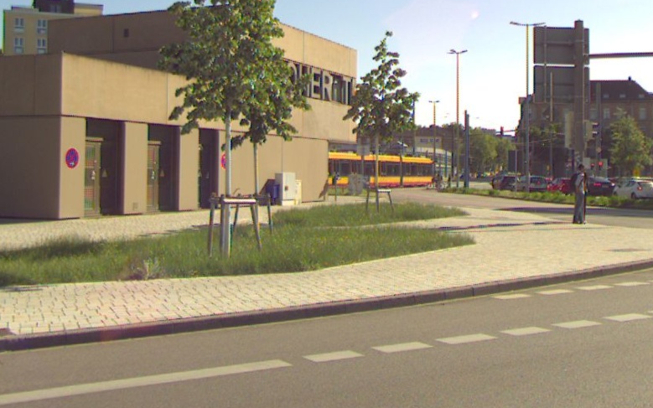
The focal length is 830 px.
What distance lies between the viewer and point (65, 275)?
37.8ft

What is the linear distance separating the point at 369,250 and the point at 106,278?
5.02 meters

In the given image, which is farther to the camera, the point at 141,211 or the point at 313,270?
the point at 141,211

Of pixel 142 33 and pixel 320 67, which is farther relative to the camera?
pixel 320 67

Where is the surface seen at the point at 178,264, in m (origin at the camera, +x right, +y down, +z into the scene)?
(-2.15, 0.83, 12.08)

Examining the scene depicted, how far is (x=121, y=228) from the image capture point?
20850mm

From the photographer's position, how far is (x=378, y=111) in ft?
90.7

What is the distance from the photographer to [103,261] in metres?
12.0

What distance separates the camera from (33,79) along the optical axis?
23272 mm

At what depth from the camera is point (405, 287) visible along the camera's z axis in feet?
31.6

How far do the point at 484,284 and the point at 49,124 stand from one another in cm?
1628

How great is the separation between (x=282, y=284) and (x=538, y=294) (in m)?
3.03

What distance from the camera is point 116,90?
83.3ft

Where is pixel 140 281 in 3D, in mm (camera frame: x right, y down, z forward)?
(-2303, 923, 10283)

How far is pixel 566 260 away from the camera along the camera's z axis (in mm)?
12232

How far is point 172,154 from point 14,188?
6.15 metres

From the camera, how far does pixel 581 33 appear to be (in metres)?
26.4

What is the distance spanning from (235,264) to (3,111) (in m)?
14.6

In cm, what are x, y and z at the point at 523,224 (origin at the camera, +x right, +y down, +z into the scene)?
(513, 48, 2163)

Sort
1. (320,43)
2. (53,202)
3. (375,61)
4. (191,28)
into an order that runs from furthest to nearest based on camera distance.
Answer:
(320,43) → (375,61) → (53,202) → (191,28)

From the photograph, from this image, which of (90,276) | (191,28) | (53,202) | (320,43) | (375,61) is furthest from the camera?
(320,43)

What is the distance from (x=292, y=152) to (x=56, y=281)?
26.6 metres

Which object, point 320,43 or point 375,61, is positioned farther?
point 320,43
